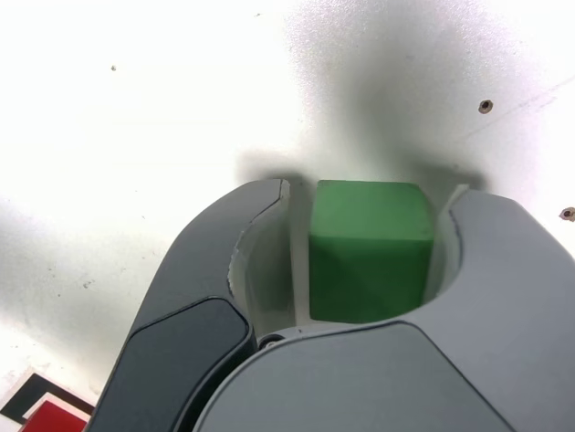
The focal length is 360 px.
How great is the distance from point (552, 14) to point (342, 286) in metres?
0.10

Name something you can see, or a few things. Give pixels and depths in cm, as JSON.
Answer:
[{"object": "green cube", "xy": [370, 276], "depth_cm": 11.7}]

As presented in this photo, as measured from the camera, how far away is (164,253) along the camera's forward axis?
0.611 ft

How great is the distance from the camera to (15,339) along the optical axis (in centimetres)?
25.6

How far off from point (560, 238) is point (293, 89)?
0.12 metres

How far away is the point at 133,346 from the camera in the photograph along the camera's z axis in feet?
0.22

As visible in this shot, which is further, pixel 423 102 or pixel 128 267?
pixel 128 267

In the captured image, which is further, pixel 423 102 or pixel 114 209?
pixel 114 209

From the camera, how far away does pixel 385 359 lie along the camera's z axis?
0.181ft

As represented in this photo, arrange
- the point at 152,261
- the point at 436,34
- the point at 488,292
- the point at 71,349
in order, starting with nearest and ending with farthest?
the point at 488,292 → the point at 436,34 → the point at 152,261 → the point at 71,349

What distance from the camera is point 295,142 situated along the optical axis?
14.3cm

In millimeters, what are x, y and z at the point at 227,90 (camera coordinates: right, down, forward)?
(-23, -48, 136)

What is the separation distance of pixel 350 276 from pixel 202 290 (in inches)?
2.25

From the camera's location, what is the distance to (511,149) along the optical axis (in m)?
0.13

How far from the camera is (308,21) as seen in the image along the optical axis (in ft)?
0.39

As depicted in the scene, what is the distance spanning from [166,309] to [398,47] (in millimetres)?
108

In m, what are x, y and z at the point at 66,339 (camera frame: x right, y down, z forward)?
(-0.155, 0.086, 0.245)

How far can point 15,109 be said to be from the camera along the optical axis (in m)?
0.15
